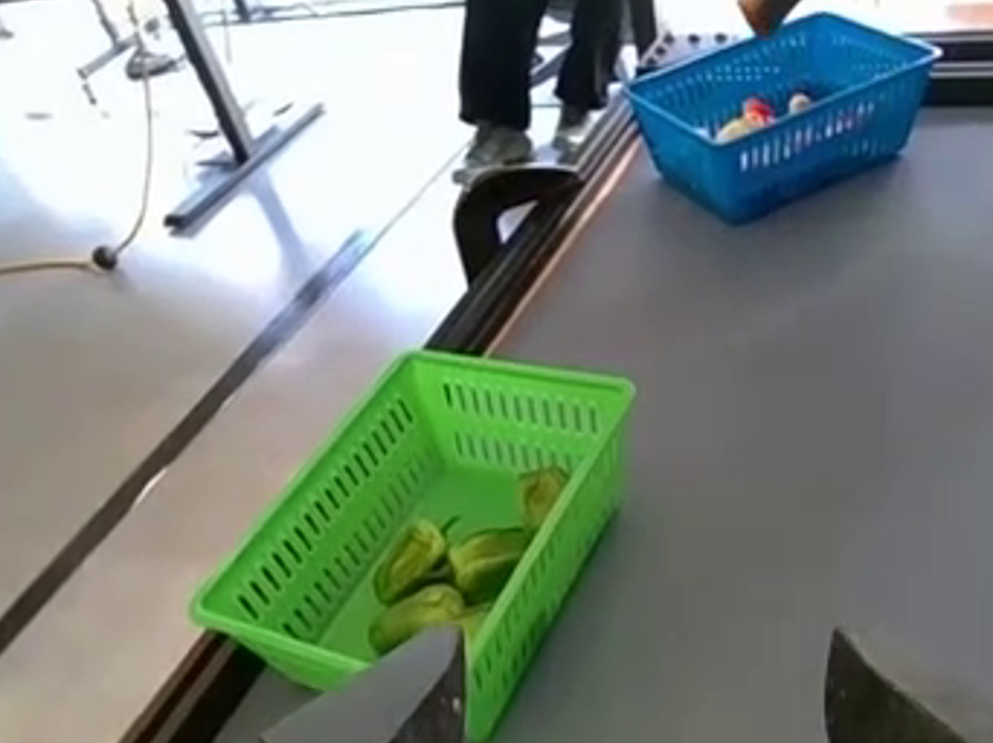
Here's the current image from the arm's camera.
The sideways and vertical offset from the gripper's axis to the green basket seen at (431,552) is 2.6 inches to the left and 3.6 inches down.
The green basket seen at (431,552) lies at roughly 14.7 inches from the camera.
